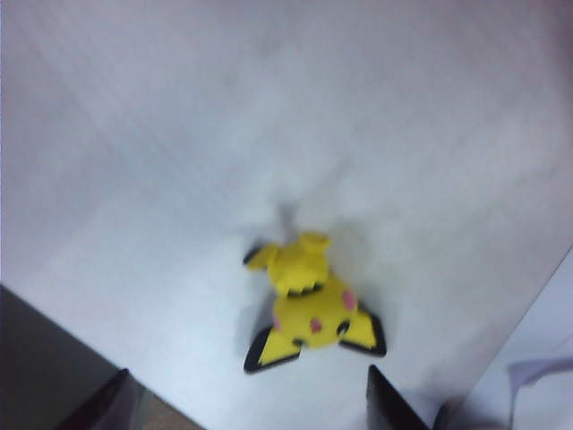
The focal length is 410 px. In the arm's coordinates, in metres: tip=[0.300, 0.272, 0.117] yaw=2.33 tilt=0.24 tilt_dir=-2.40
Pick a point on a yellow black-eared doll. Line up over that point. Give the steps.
Yellow black-eared doll: pixel (309, 300)
Spot straight below the gripper: (271, 256)
Offset right in the picture ~ 0.015 m
Offset up in the picture ~ -0.013 m
Picture right, in the arm's axes = (cos(yaw), sin(yaw)) = (cos(2.33), sin(2.33)) = (-0.688, 0.725)
Picture up, in the arm's axes = (-sin(yaw), cos(yaw)) = (-0.725, -0.688)
Move = offset right * picture right + offset up * picture up = 0.015 * (-0.688, 0.725) + (-0.013) * (-0.725, -0.688) = (-0.001, 0.020) m
Target = tip + move = (0.300, 0.272) + (-0.001, 0.020) = (0.299, 0.292) m
Distance to move = sqrt((-0.001)**2 + 0.020**2) = 0.02002 m
Already lined up (within 0.02 m)? 0.02002 >= 0.02, so no
